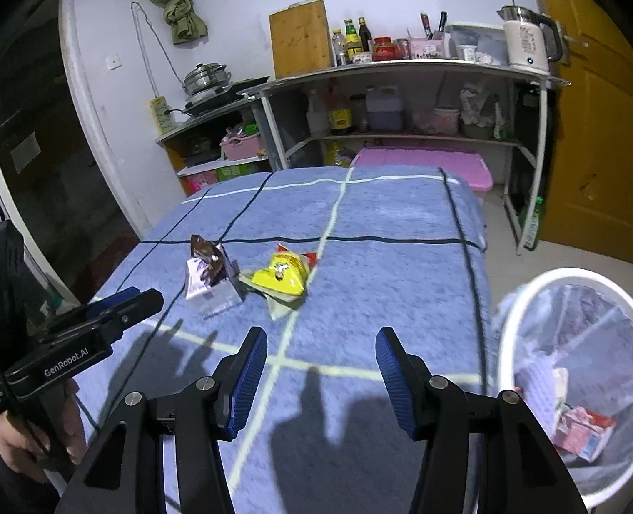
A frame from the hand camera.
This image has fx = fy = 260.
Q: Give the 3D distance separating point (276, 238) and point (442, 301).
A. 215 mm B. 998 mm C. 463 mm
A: A. 215 mm
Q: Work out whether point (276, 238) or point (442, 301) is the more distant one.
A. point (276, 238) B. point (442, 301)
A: A. point (276, 238)
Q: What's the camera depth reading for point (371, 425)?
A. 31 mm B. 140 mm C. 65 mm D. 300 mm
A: B. 140 mm
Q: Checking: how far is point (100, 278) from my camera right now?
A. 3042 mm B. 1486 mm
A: B. 1486 mm
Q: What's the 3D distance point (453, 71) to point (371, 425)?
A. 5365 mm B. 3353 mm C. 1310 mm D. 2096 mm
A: C. 1310 mm
